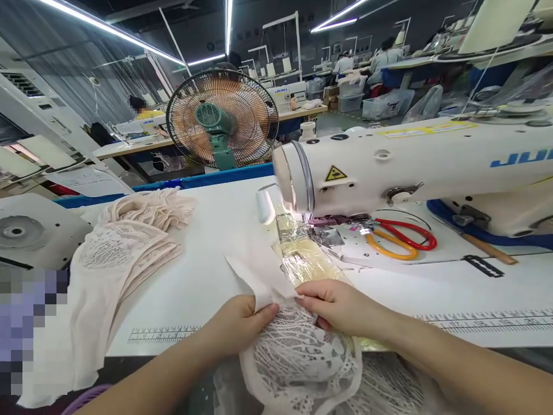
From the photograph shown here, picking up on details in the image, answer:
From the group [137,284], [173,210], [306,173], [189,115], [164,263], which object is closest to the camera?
[306,173]

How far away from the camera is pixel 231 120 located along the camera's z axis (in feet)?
2.43

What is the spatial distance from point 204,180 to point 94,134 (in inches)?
140.57

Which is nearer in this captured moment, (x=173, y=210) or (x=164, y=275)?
(x=164, y=275)

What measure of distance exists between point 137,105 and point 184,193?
2350mm

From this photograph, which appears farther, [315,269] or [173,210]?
[173,210]

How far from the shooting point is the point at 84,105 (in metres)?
2.63

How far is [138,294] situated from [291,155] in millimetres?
405

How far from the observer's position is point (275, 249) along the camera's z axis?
360 millimetres

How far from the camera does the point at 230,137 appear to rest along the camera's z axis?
0.76m

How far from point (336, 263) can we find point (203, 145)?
0.79m

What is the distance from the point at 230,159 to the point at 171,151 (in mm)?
1247

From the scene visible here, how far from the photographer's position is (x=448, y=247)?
1.115ft

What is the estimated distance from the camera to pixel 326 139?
204mm

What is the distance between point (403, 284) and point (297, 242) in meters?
0.17

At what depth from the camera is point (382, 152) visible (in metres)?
0.18

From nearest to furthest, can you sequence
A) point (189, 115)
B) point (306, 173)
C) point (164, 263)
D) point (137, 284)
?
point (306, 173)
point (137, 284)
point (164, 263)
point (189, 115)

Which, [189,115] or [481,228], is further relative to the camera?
[189,115]

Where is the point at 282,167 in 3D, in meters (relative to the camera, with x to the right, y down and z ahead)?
(0.006, -0.056, 0.192)

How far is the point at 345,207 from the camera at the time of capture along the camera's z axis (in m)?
0.26

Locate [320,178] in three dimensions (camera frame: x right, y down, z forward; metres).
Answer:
(0.042, -0.038, 0.188)

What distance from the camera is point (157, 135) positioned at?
1379 mm

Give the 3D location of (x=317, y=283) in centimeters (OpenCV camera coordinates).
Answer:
(5.1, 12.9, 24.3)
